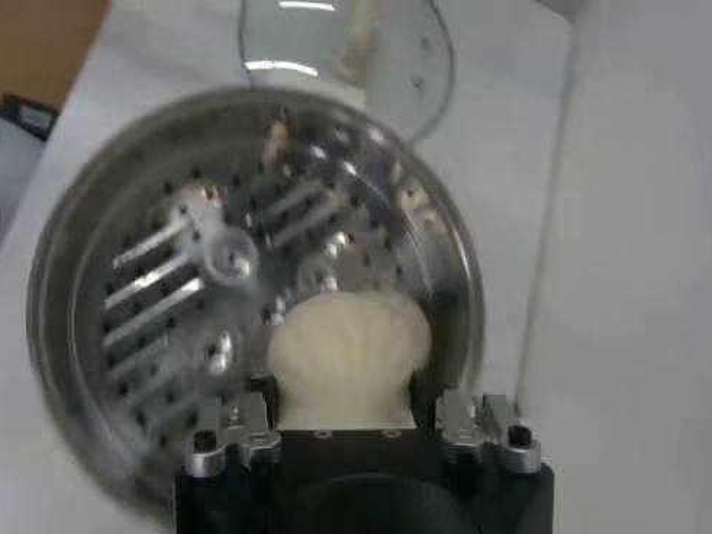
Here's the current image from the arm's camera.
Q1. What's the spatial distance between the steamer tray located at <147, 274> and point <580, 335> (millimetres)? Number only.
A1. 450

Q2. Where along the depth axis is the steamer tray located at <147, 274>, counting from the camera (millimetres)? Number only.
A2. 348

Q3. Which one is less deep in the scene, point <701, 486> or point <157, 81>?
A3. point <701, 486>

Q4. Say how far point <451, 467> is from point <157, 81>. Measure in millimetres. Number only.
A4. 543

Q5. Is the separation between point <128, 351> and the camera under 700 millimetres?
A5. Yes

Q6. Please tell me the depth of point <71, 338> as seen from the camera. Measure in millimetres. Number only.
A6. 308

